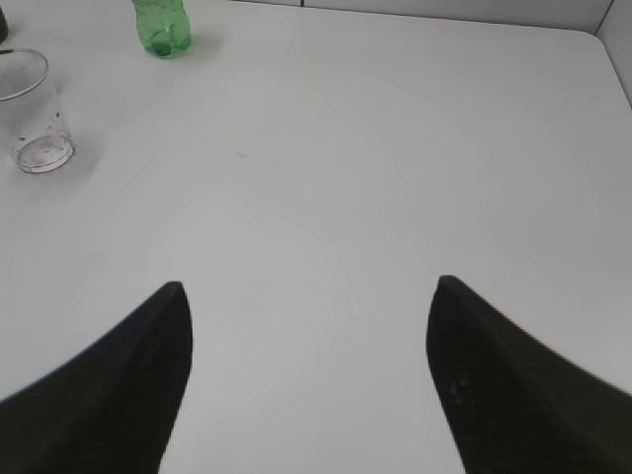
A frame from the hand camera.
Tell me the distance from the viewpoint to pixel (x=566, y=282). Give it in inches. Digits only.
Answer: 15.1
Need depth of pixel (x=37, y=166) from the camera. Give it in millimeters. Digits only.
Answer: 432
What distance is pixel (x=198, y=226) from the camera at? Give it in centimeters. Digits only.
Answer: 40.8
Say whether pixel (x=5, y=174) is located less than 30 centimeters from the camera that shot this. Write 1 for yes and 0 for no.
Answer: 0
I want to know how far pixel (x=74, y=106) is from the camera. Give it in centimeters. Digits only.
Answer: 50.4
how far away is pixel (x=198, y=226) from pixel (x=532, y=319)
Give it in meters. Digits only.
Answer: 0.272
